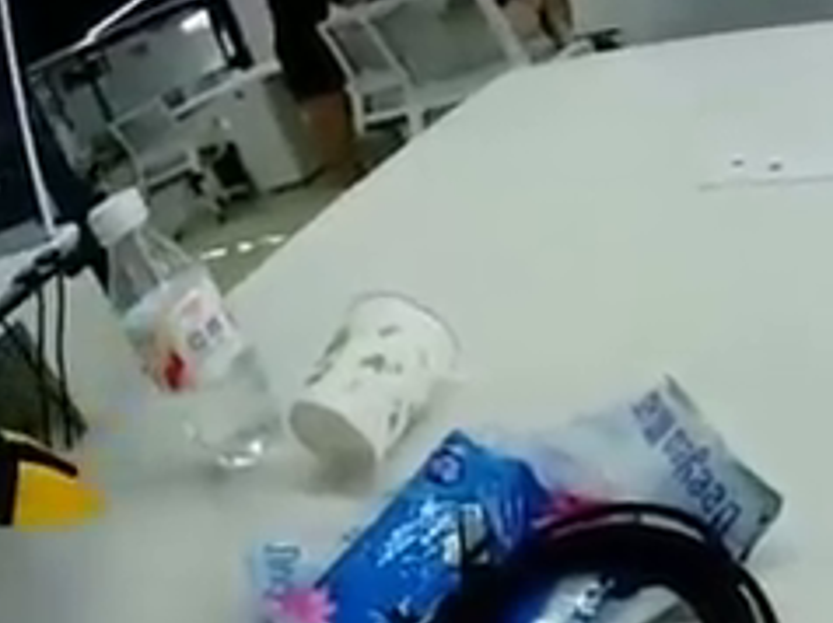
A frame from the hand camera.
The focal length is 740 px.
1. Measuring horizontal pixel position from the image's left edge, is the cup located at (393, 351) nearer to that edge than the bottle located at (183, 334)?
No.
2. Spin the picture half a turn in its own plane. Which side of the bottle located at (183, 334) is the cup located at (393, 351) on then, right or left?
Left.
